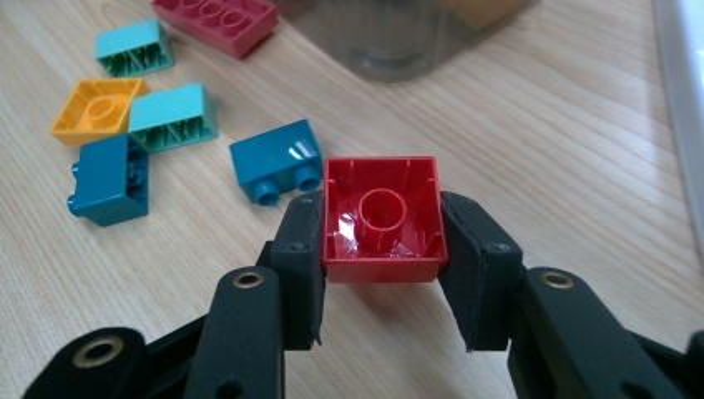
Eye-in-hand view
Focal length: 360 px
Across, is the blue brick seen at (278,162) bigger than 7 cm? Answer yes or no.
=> no
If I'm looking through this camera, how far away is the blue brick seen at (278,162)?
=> The blue brick seen at (278,162) appears at a camera distance of 5.1 in.
